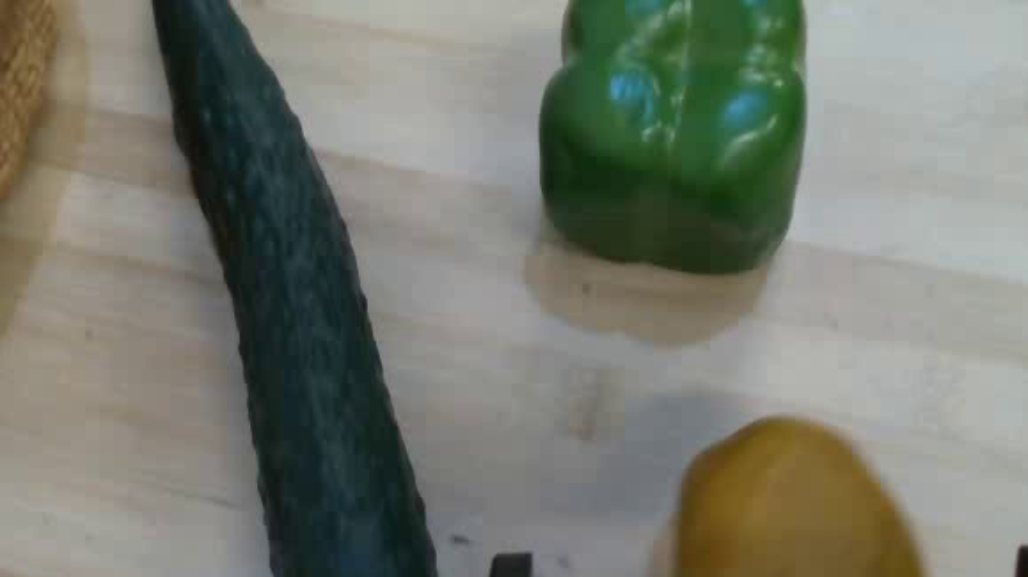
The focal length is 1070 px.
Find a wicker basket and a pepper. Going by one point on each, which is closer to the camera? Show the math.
Wicker basket: at (29, 20), depth ≈ 29.2 cm
Pepper: at (672, 109), depth ≈ 23.4 cm
Depths: 23.4 < 29.2
Closer to the camera: pepper
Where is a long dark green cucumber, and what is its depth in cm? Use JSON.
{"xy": [345, 517], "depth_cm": 24.3}
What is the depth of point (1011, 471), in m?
0.271
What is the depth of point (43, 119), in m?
0.340
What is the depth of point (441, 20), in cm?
34.2
